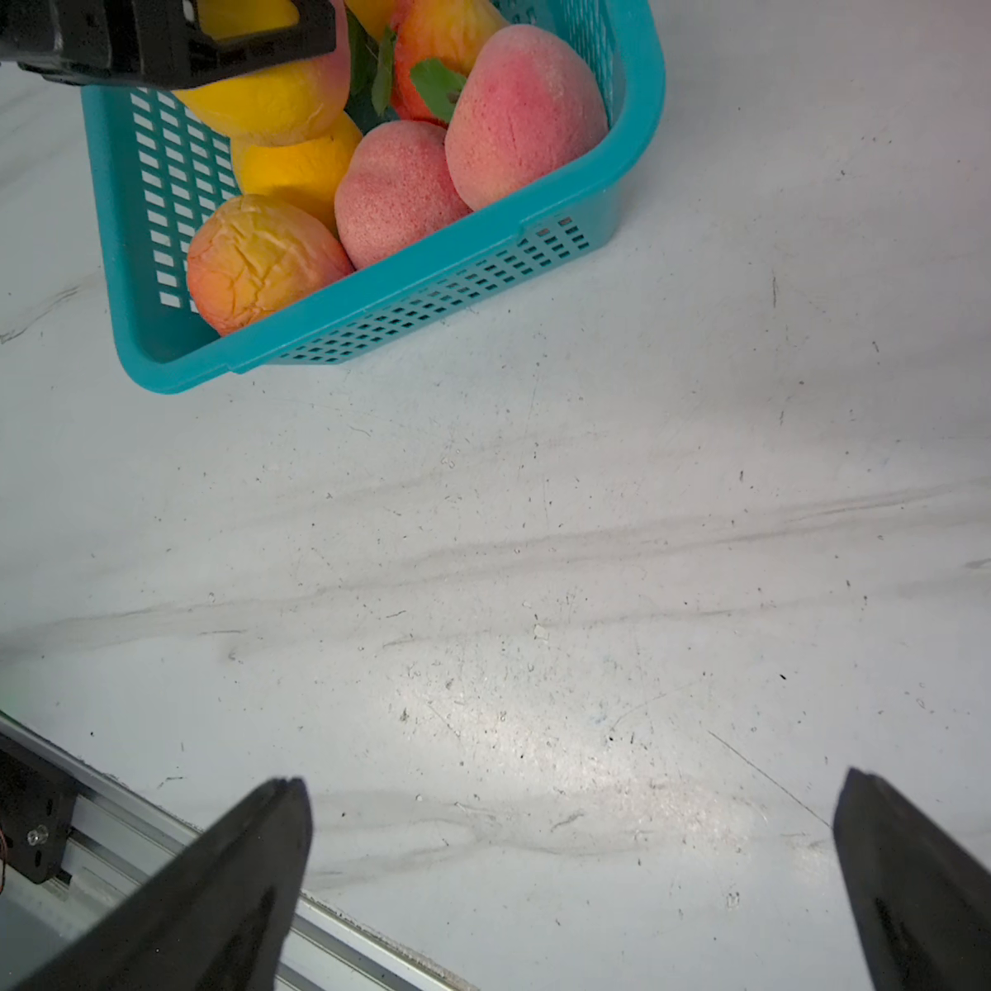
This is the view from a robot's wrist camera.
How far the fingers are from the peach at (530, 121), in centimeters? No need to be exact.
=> 23 cm
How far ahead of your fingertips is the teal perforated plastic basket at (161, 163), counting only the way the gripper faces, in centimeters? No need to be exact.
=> 27 cm
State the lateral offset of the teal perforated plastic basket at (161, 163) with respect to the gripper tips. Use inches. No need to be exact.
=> left by 9 in
